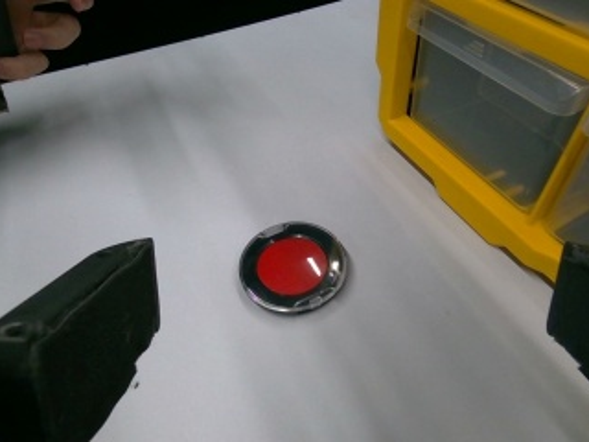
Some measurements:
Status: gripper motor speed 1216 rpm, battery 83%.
Can you tell me which is farther away, point 404,227 or point 521,85?
=> point 404,227
Which is closer to where the photo was taken from, the small round red-centred metal-rimmed disc at 291,267 or point 534,78?
=> point 534,78
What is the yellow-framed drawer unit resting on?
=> It is resting on the white surface.
Please tell me whether point 521,21 or point 273,35 is farther from the camera.
=> point 273,35
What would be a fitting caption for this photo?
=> A gripper's view of a glossy red-centred disc on a white tabletop.
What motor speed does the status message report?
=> The reported motor speed is 1216 rpm.
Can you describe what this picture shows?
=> A round, shiny disc with a red centre lies on a white surface between two dark gripper jaws, with part of a yellow-framed unit with clear drawers at the upper right and someone's fingers at the upper left.
